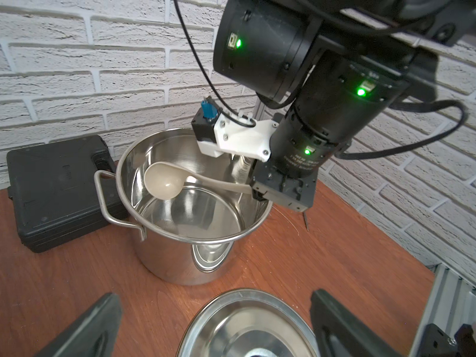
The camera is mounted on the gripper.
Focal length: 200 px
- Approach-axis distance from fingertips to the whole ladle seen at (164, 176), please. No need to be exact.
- Looking down the gripper's axis, the fingertips are behind the whole ladle seen at (164, 176) by 0.27 metres.
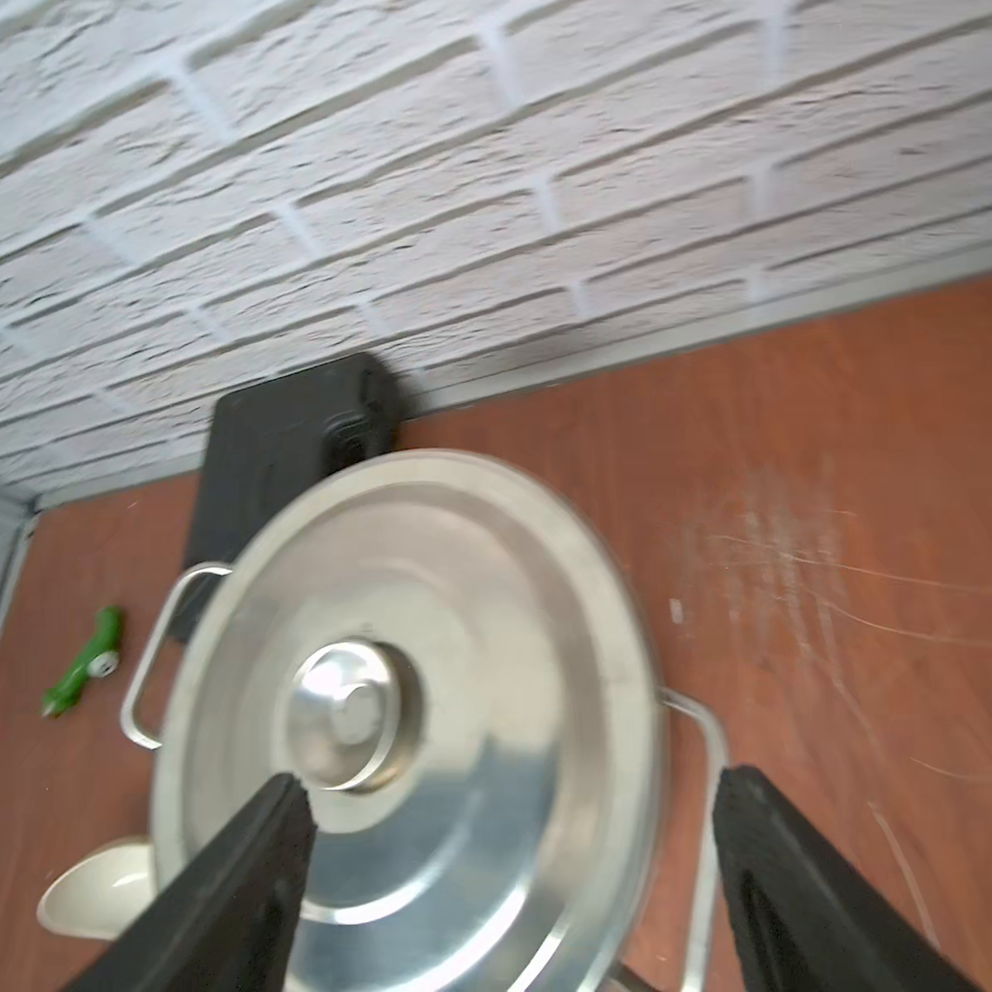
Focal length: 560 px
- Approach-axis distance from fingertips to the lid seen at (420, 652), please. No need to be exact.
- Looking down the gripper's axis, the fingertips are behind the lid seen at (420, 652) by 0.13 metres.
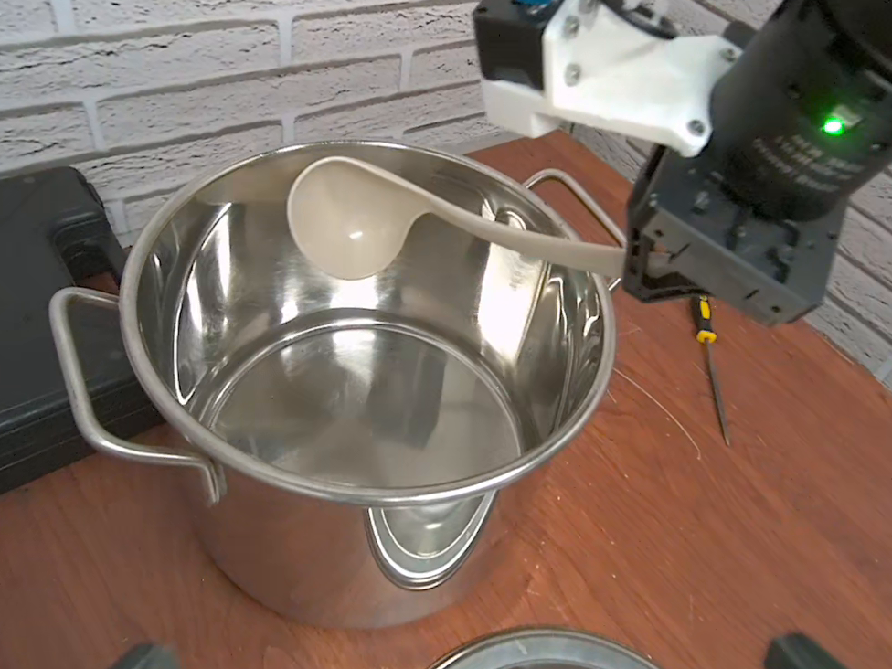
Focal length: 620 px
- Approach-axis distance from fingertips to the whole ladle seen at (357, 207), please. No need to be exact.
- Looking down the gripper's axis, the fingertips are behind the whole ladle seen at (357, 207) by 0.35 metres.
